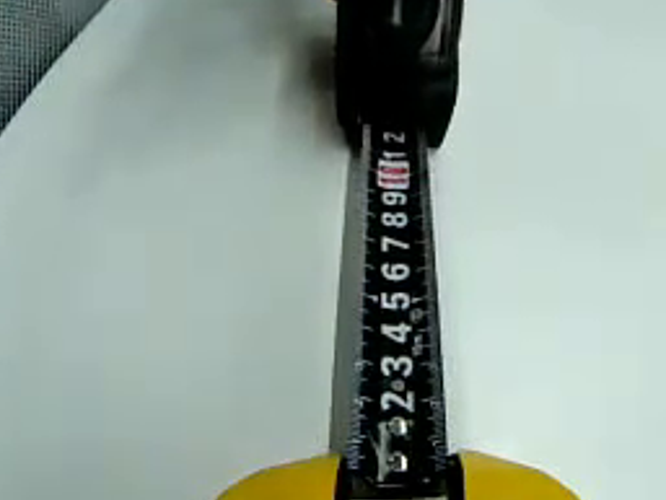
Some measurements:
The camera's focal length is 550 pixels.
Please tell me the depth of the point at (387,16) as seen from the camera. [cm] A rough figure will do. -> It's 17 cm away.
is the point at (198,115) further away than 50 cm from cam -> no
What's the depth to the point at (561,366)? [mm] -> Around 148 mm.
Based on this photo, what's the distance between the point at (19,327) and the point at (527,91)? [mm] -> They're about 230 mm apart.
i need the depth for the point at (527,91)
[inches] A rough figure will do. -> It's roughly 9 in from the lens.
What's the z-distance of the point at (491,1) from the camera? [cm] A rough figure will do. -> Somewhere near 29 cm.
